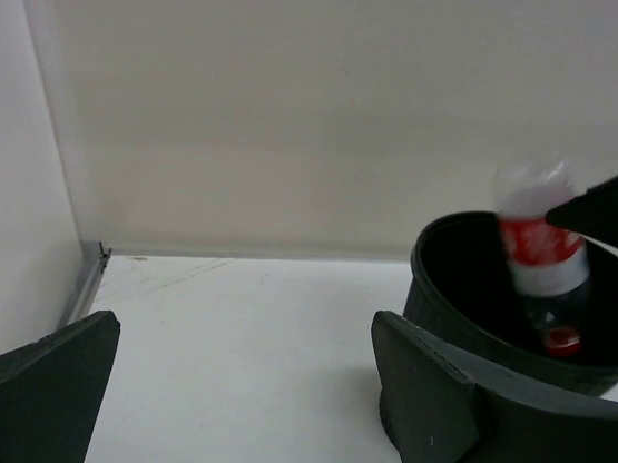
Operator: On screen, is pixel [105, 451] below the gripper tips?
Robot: yes
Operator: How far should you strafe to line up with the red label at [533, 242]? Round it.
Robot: right by 24 cm
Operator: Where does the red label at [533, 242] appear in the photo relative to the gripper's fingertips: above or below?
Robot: above
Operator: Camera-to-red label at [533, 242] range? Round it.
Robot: 38 cm
